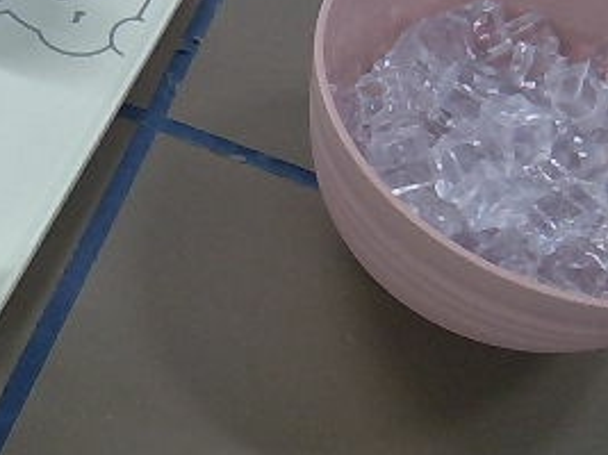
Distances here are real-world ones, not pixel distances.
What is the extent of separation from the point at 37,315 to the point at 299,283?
114 millimetres

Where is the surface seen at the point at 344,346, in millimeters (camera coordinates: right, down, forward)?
(17, 50, 448)

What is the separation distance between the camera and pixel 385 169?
427mm

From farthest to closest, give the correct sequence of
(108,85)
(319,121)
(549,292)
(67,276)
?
(108,85), (67,276), (319,121), (549,292)

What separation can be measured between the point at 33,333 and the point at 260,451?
0.102 metres

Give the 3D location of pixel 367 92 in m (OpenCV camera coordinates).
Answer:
(0.025, -0.055, 0.442)

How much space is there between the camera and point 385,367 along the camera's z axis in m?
0.448

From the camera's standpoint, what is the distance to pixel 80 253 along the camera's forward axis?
0.442 metres

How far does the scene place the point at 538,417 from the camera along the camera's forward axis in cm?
45.2

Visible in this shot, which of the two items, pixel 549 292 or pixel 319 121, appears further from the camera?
pixel 319 121

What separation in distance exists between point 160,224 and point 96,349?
0.070m

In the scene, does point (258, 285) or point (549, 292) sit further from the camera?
point (258, 285)

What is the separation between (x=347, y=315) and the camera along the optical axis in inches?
18.06

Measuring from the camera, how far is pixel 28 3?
51.9 centimetres

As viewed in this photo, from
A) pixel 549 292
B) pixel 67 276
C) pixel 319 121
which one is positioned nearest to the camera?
pixel 549 292

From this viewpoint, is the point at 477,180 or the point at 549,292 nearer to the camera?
the point at 549,292

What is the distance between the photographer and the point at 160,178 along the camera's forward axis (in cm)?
47.7

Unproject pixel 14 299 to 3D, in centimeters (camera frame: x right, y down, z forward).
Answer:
(-11.8, 2.9, 42.2)

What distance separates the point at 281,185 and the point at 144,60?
0.289 feet

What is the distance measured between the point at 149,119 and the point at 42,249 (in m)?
0.091

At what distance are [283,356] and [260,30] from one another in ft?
0.621

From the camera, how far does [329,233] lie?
0.482 m

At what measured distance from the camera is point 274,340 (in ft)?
1.449
